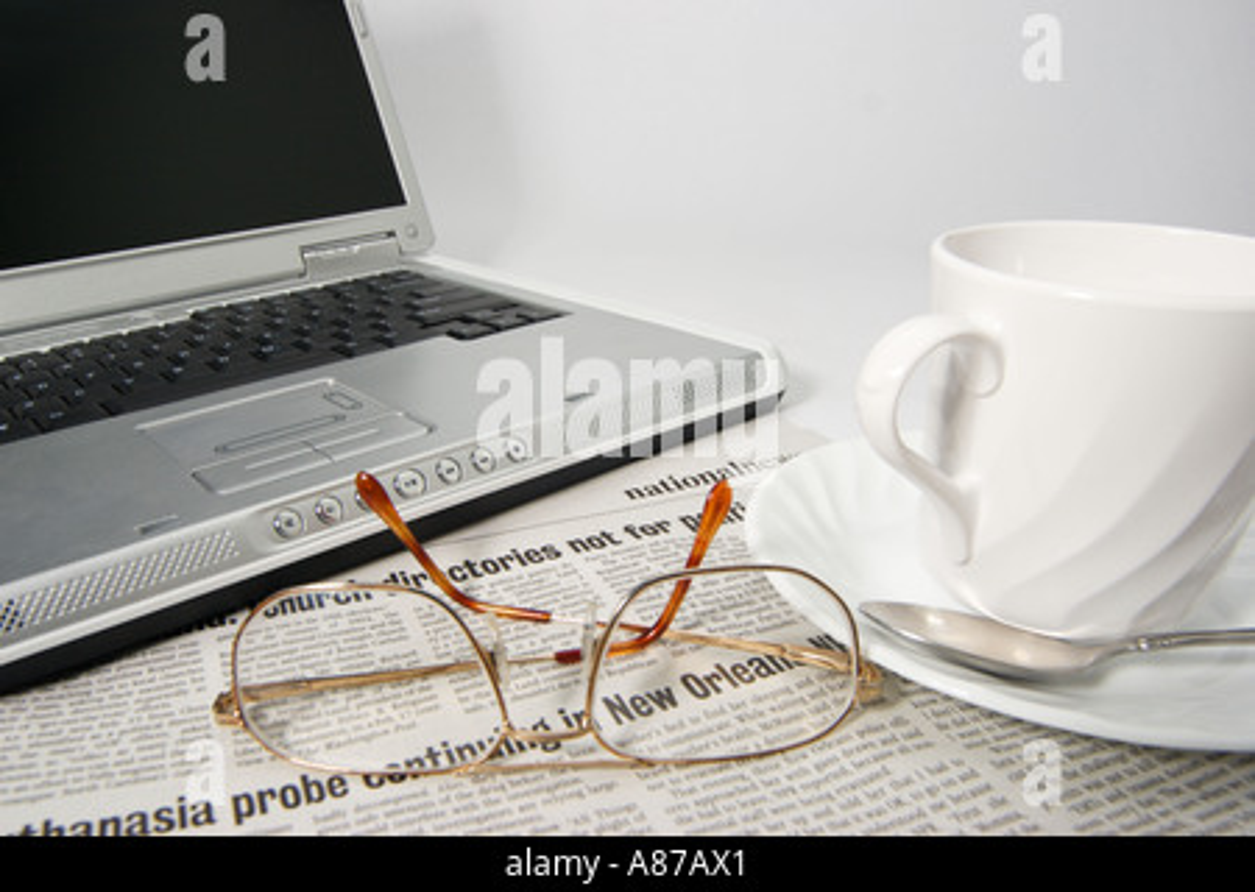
What's the distance to the eyeglasses from the camera position? Answer in m.
=> 0.307 m
The eyeglasses — real length? Answer in m.
=> 0.133 m
Can you estimate how long the eyeglass frame is? Answer in m.
=> 0.127 m
